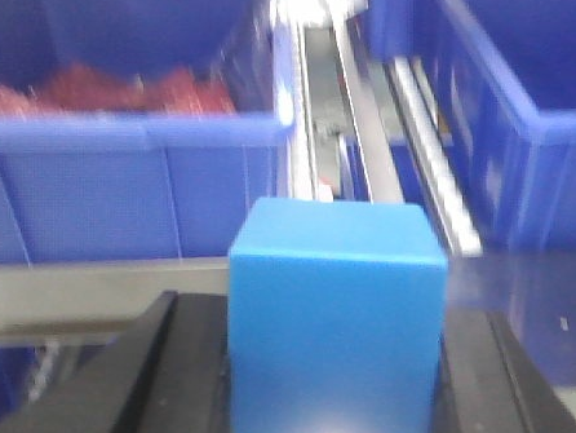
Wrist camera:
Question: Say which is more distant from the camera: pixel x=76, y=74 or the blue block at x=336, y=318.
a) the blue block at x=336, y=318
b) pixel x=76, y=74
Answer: b)

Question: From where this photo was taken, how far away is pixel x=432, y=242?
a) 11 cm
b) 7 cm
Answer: a)

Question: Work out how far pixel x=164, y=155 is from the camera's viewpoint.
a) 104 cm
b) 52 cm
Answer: b)

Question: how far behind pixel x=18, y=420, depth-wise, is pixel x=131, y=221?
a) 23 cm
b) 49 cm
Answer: b)

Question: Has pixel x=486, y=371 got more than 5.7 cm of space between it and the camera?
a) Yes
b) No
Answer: a)

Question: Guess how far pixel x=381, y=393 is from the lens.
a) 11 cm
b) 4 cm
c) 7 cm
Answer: a)

